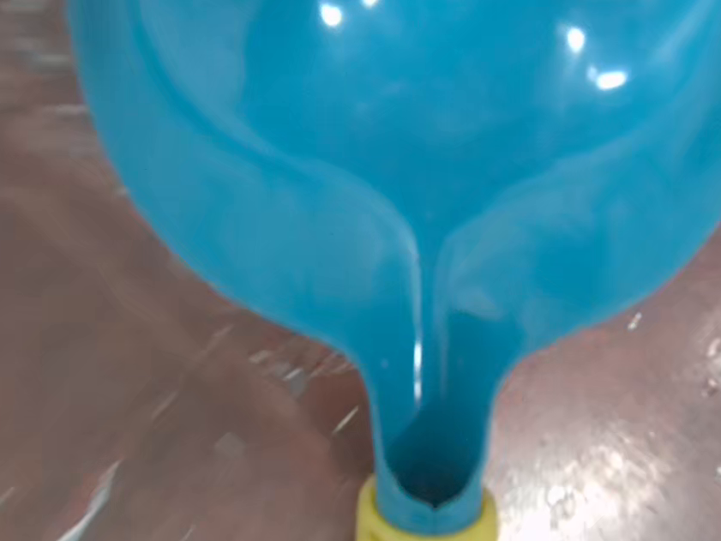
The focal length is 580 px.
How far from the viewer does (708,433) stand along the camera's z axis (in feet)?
0.37

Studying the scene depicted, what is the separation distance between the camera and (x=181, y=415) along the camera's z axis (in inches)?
4.80

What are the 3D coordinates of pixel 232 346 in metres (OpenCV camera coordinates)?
(-0.025, 0.015, 0.118)

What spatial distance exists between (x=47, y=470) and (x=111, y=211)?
0.06 meters

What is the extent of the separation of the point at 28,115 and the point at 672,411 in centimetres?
13.5

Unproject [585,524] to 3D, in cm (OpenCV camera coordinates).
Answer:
(4.9, 5.2, 11.7)

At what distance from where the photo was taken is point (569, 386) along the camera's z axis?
0.372 feet

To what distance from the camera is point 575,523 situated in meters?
0.12

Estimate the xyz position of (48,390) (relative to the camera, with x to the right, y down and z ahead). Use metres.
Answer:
(-0.063, 0.024, 0.124)

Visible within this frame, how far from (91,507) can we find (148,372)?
0.03 m

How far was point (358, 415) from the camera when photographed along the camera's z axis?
0.387 feet

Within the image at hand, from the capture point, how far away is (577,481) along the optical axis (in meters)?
0.12

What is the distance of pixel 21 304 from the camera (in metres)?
0.12

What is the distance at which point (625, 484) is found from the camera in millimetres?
115

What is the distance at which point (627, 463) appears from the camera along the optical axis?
0.12m

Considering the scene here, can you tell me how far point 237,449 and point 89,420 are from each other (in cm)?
3.1

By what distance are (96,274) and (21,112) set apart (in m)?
0.03
